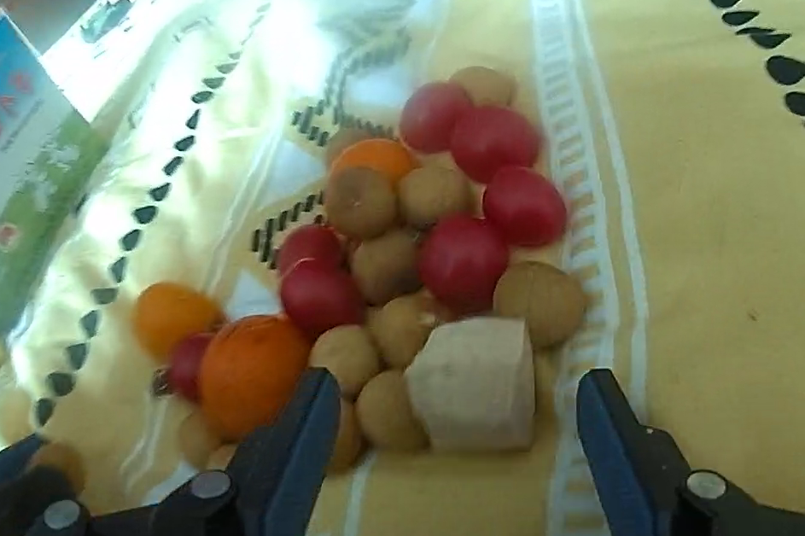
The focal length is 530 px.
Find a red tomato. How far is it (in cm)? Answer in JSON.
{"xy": [465, 256], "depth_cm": 15.2}
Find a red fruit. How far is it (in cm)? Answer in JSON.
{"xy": [437, 106], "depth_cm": 18.8}
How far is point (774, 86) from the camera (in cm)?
14.9
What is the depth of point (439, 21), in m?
0.26
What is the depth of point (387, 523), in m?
0.12
